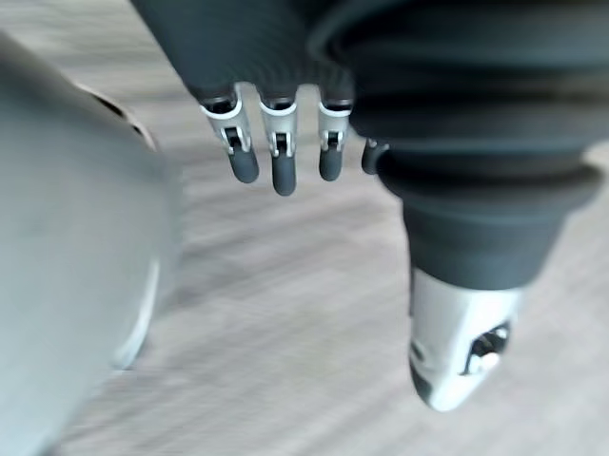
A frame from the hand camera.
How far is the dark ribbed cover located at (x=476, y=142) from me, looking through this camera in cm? ~5.2 centimetres
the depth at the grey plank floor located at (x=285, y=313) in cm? ~55.4 centimetres
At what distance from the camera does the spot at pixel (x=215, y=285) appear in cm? ~50.3 centimetres
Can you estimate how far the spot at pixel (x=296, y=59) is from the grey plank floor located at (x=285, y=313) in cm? ~52.3 centimetres
